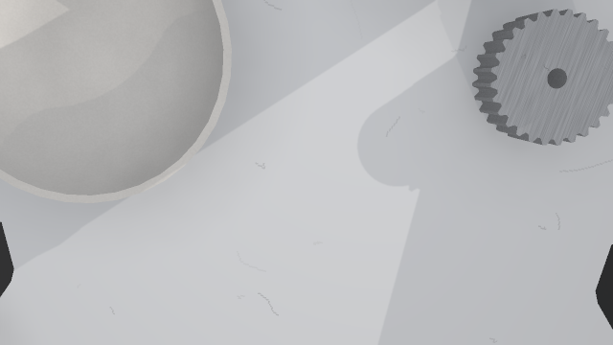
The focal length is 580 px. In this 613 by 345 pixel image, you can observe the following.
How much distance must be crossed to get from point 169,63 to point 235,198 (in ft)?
0.20

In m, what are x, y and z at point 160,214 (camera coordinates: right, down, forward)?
(-0.062, 0.018, 0.247)

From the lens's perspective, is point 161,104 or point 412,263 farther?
point 412,263

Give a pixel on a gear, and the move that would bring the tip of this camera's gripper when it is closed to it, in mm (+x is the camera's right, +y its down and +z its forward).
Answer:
(528, 68), offset (85, -55, 121)

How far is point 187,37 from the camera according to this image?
0.23 m

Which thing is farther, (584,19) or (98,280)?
(98,280)

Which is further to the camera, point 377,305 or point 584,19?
point 377,305

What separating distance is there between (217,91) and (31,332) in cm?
13.6

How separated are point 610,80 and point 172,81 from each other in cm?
17.1

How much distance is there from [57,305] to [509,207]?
0.20 m

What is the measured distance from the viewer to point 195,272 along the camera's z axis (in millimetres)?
252

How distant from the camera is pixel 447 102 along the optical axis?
0.25 m

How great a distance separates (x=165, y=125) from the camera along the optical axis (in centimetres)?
23.2

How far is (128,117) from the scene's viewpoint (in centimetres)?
23.5

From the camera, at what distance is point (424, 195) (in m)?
0.25

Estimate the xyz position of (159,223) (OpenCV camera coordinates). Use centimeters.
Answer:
(-6.2, 2.2, 24.7)

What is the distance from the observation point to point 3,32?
226mm

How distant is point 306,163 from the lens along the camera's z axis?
247 millimetres
